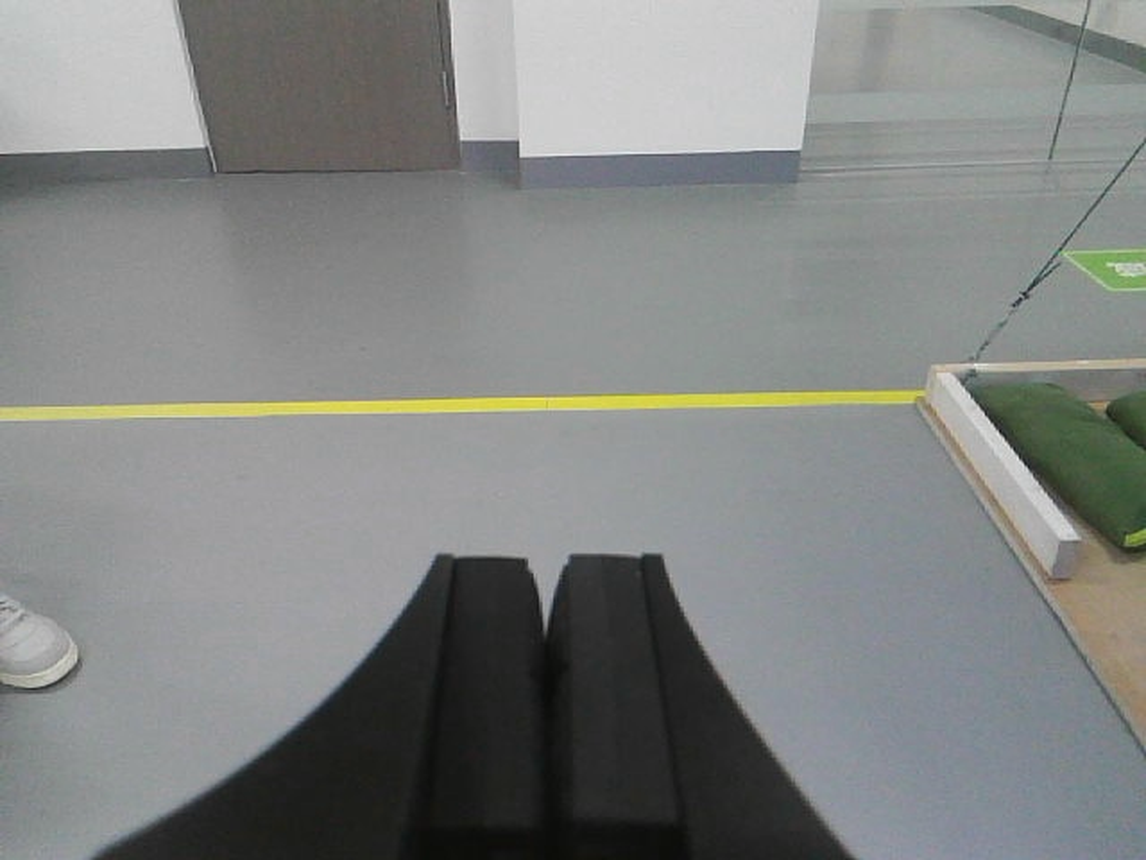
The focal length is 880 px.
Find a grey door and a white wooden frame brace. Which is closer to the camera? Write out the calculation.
Grey door: at (324, 81), depth ≈ 312.2 cm
White wooden frame brace: at (1003, 470), depth ≈ 146.5 cm
Comparison: 146.5 < 312.2
Closer to the camera: white wooden frame brace
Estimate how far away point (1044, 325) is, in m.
2.093
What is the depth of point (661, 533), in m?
1.471
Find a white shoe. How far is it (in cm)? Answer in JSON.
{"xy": [27, 647], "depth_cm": 123.2}
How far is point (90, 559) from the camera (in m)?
1.468
